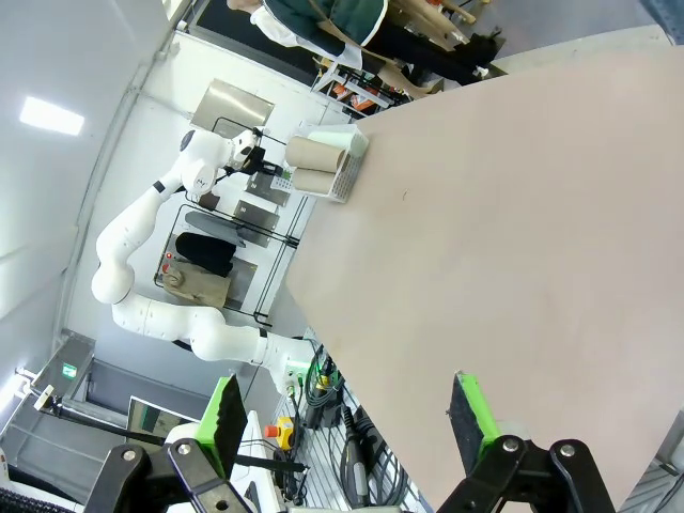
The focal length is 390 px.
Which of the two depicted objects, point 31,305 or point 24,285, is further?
point 31,305

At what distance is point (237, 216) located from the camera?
168.89 inches

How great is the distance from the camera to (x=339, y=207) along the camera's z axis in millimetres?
1056

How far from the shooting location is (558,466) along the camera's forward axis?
0.260ft

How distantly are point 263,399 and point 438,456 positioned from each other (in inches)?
149.94

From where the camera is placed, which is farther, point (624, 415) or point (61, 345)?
point (61, 345)

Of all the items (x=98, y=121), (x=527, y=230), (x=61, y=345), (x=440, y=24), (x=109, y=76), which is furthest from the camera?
(x=61, y=345)

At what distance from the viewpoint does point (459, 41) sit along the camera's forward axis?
7.795 ft

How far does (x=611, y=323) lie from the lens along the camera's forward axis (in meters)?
0.288

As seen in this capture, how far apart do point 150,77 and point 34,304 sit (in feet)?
8.917

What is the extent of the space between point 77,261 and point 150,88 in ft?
7.022

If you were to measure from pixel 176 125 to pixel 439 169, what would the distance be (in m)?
4.064

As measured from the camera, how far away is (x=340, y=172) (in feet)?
3.226

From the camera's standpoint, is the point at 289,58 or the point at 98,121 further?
the point at 289,58

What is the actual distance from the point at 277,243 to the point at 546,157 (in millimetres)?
4208

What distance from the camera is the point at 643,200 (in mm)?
285

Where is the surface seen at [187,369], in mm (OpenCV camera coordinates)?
(-1974, 1249, 4556)

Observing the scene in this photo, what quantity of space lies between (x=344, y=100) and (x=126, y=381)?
14.062 feet

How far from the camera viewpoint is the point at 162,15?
303.4 centimetres

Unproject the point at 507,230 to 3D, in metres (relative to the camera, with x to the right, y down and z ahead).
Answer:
(0.205, -0.051, 0.455)

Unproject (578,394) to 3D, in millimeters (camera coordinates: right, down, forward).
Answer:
(213, 112, 294)

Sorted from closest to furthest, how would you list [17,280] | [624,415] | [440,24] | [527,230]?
[624,415] < [527,230] < [440,24] < [17,280]

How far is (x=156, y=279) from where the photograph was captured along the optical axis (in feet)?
13.674
